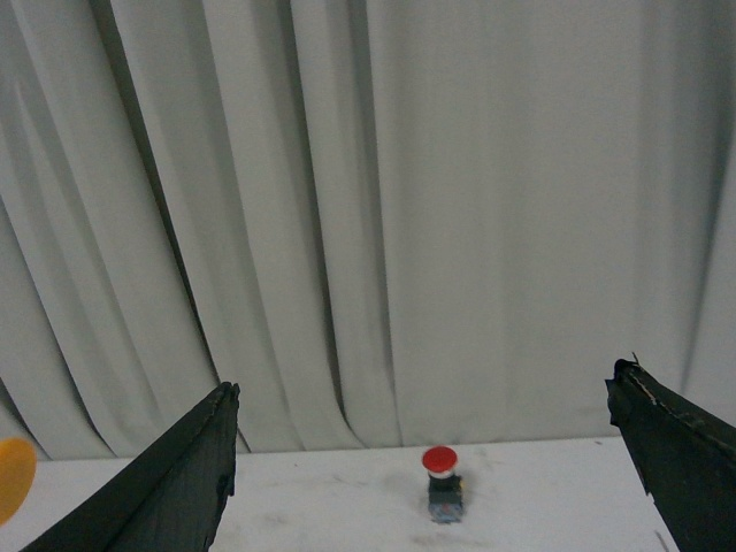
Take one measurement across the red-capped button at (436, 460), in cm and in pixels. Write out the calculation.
Physical size ~ 3.6 cm
Endpoints: (422, 460), (457, 460)
Size in pixels = 457 - 422 = 35 px
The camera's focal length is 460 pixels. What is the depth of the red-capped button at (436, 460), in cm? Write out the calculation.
Depth = focal length * physical size / size in pixels = 460 * 3.6 / 35 = 47.3 cm
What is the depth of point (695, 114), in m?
0.424
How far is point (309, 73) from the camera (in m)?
0.439
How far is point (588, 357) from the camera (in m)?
0.527
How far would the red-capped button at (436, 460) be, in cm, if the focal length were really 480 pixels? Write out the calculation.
Depth = focal length * physical size / size in pixels = 480 * 3.6 / 35 = 49.4 cm
